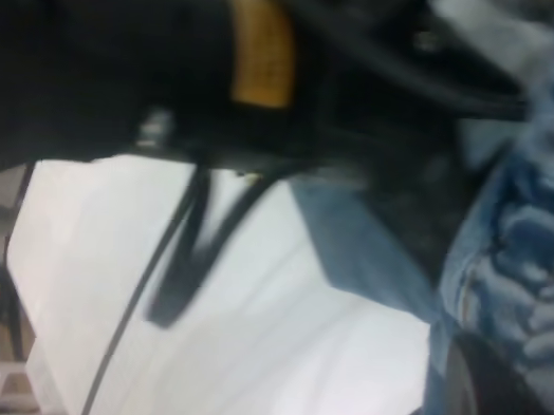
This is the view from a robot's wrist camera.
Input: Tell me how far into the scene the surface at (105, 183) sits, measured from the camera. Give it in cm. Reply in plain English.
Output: From the lens, the surface at (105, 183) is about 64.2 cm away.
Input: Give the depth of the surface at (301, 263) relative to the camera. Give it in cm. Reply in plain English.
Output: The surface at (301, 263) sits 40.7 cm from the camera.
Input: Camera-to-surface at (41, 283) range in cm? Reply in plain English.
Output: The surface at (41, 283) has a depth from the camera of 72.2 cm.
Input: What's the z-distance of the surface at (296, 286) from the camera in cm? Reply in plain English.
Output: From the lens, the surface at (296, 286) is about 40.8 cm away.
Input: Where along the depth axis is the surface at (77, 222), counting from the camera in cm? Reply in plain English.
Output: The depth of the surface at (77, 222) is 67.6 cm.
